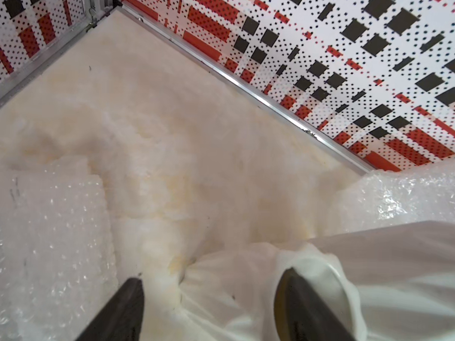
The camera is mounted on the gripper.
How far am I from the bubble wrap sheet near column 28, row 277, measured at the fingertips in inches? Digits only.
5.2
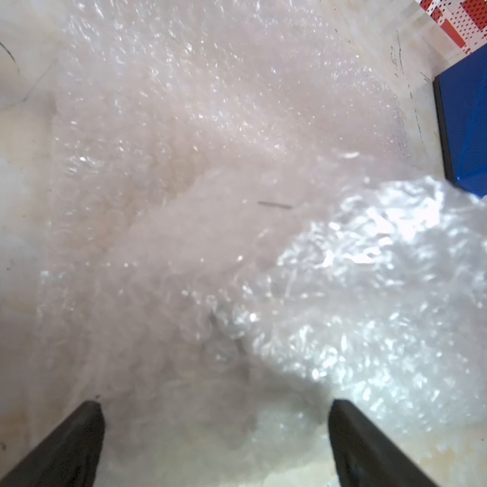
How far am I from the bubble wrap sheet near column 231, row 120, measured at the fingertips in inches? Digits only.
5.9
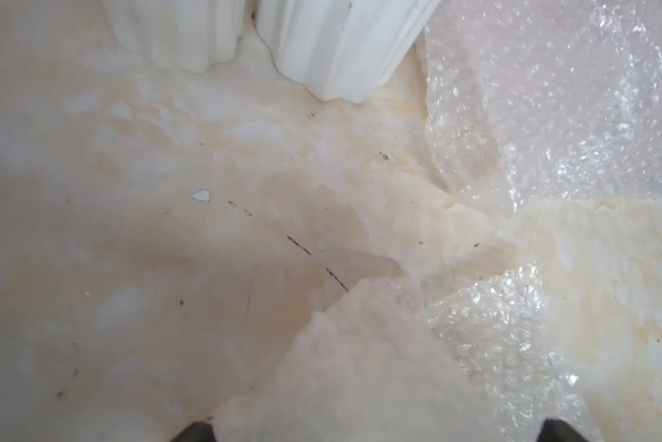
How far am I from the bubble wrap near column 551, row 52, measured at the fingertips in inches? Digits only.
7.8
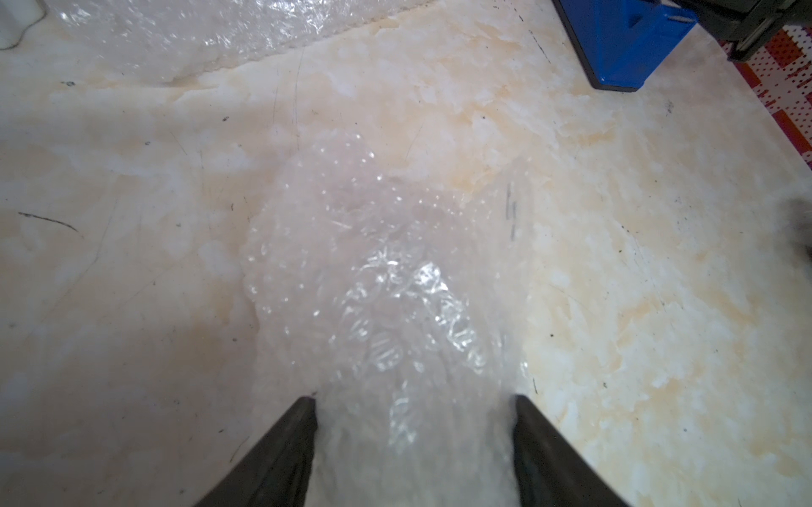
How far am I from the bubble wrap near column 229, row 32, measured at the fingertips in inches? Digits only.
8.3
